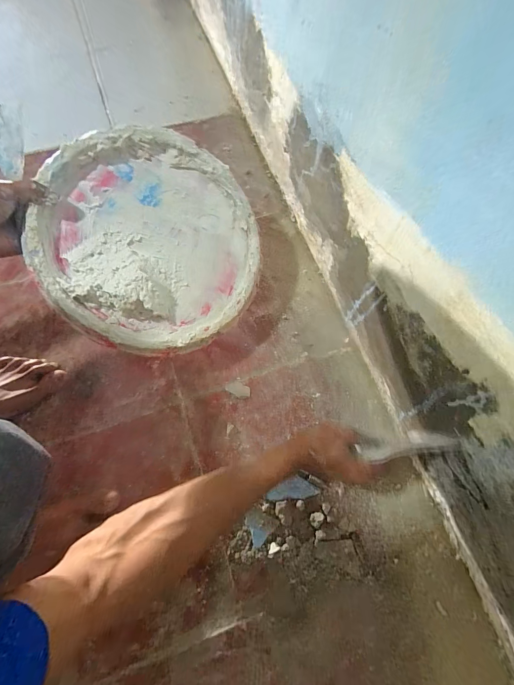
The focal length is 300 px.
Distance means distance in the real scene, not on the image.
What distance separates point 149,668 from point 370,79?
0.723 metres

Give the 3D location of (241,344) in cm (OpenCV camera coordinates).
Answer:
(-2.6, 0.3, 51.9)

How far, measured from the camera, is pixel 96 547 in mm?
290

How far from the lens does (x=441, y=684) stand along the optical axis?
0.380 metres

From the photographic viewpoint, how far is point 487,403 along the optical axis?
11.77 inches

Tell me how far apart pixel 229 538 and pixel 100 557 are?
0.192m

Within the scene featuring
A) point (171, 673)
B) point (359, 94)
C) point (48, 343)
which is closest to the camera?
point (359, 94)

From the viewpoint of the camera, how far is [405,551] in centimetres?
42.4

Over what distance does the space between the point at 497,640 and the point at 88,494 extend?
0.582 meters

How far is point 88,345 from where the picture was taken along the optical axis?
50.5 centimetres

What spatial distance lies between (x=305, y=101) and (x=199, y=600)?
0.707 m

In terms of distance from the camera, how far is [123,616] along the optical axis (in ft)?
1.271

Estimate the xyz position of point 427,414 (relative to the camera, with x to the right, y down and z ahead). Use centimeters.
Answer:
(22.7, 9.6, 39.7)

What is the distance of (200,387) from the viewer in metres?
0.490

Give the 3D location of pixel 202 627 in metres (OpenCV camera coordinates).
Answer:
(-0.071, 0.374, 0.391)

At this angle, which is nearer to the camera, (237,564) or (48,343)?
(237,564)

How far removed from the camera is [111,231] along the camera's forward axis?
15.83 inches

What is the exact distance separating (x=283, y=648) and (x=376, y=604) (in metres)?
0.135

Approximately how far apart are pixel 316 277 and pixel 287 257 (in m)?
0.066

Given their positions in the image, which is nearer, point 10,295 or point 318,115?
point 318,115

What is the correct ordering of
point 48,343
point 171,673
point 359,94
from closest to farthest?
point 359,94, point 171,673, point 48,343

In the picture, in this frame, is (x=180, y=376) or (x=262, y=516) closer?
(x=262, y=516)

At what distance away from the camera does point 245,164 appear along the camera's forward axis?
636mm
